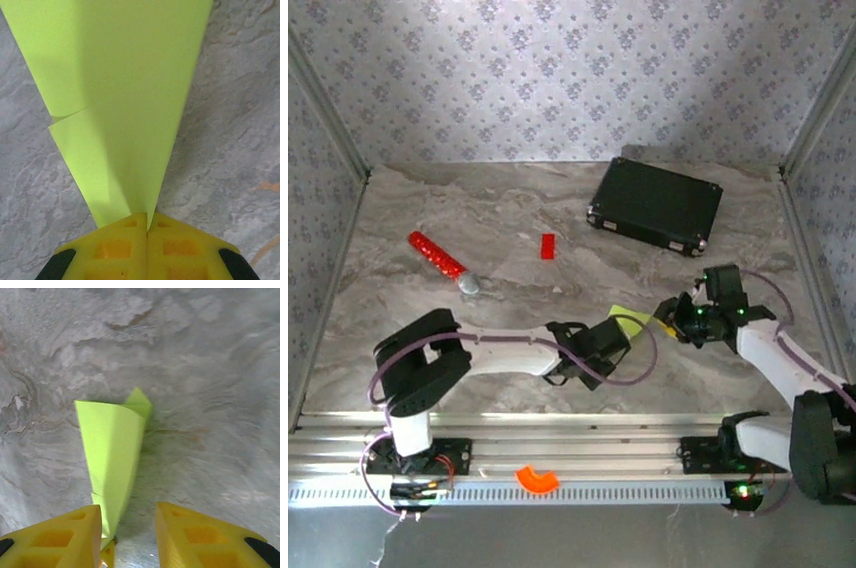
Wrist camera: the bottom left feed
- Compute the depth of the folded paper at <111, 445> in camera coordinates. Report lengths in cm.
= 18.4
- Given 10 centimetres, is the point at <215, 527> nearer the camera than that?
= yes
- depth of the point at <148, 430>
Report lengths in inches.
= 6.4
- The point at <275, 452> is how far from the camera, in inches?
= 4.5
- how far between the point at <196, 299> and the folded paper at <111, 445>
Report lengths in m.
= 0.116
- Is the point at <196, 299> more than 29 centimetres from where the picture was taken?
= no
